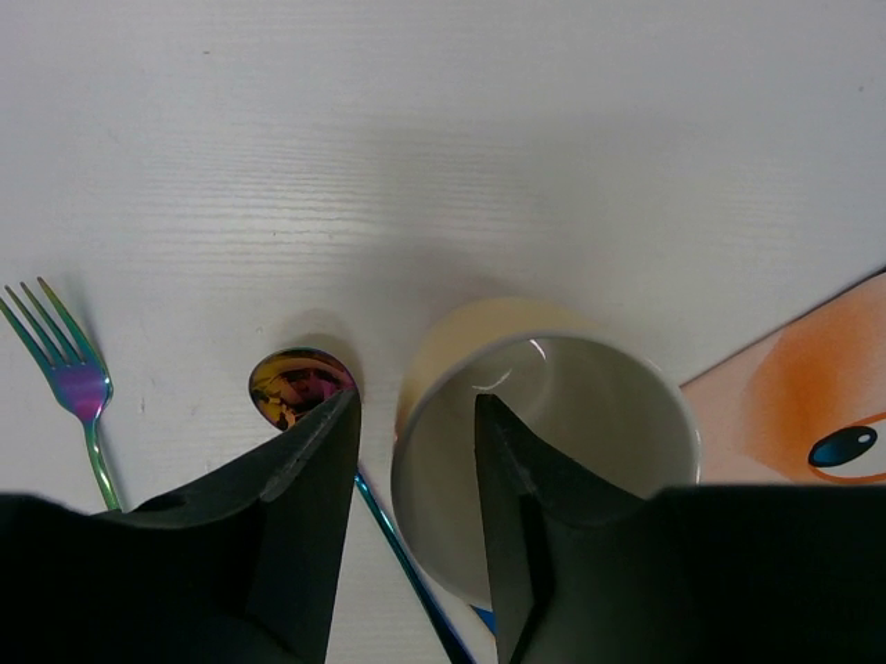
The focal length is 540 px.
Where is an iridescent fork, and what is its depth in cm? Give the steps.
Pixel: (69, 374)
Edges: (57, 400), (107, 373)
Apparent size = √((107 − 57)² + (400 − 373)²) = 57 px
Actual size ≈ 2.4 cm
Depth = focal length × actual size / apparent size = 540 × 2.4 / 57 = 22.7 cm
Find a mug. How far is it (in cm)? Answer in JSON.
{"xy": [582, 401], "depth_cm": 20.3}
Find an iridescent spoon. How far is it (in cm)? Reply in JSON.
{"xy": [291, 385], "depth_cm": 19.9}
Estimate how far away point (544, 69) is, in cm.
20.5
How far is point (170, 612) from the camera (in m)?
0.05
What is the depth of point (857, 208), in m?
0.23
